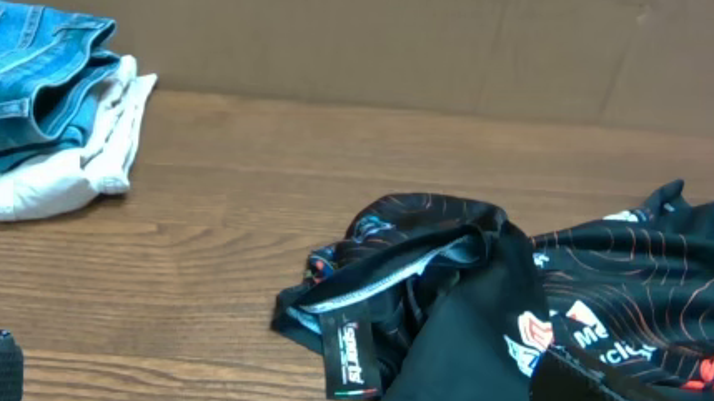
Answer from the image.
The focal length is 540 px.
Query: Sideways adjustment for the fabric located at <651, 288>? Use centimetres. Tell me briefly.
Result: Estimate: 24.0 cm right.
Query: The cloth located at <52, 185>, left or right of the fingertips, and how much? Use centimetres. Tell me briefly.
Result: About 16.0 cm left, I think.
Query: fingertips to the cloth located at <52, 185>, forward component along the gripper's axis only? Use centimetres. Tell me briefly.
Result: Approximately 26.2 cm.
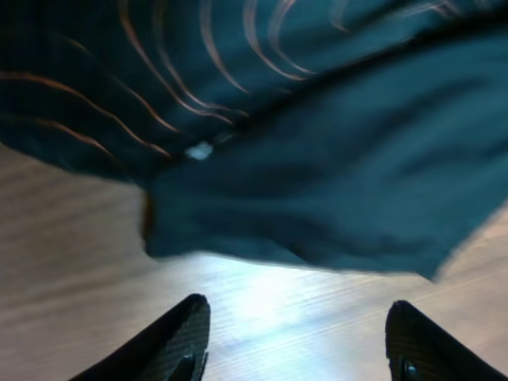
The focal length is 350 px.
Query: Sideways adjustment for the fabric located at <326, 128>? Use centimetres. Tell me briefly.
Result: Estimate: 1.0 cm right.
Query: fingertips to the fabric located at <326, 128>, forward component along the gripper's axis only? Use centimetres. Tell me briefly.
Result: Approximately 5.5 cm.
